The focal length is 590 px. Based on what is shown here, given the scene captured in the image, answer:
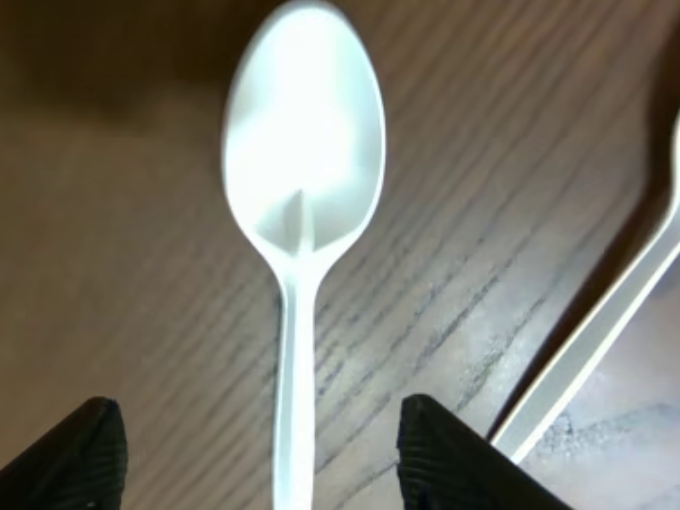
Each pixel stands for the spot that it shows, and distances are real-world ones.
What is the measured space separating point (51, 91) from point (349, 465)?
13.2 cm

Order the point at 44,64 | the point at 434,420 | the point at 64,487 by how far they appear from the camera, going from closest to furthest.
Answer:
the point at 64,487 → the point at 434,420 → the point at 44,64

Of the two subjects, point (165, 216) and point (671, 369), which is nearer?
point (165, 216)

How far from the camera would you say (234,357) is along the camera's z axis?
0.531 ft

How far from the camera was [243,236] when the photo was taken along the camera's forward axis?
5.89 inches

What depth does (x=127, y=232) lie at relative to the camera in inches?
5.77

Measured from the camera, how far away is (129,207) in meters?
0.144

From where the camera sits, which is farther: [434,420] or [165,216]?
[165,216]

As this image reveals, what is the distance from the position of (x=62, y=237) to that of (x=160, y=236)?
0.086ft

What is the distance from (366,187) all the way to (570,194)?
0.166 feet

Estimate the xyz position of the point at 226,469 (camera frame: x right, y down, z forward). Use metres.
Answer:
(-0.034, 0.064, 0.175)

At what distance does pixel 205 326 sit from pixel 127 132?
0.183ft

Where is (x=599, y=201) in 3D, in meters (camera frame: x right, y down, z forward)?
(0.062, -0.013, 0.153)

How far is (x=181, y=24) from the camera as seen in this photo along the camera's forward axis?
0.426 ft

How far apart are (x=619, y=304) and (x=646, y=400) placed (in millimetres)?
32

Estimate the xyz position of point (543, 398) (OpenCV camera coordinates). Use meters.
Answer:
(0.055, 0.039, 0.172)

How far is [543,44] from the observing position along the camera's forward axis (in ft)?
0.455

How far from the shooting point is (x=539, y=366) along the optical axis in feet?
0.554

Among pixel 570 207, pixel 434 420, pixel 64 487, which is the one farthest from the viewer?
pixel 570 207

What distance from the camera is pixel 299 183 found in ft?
0.463

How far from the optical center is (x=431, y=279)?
15.8cm

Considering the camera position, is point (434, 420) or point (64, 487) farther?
point (434, 420)

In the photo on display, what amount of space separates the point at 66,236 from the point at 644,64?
0.477ft
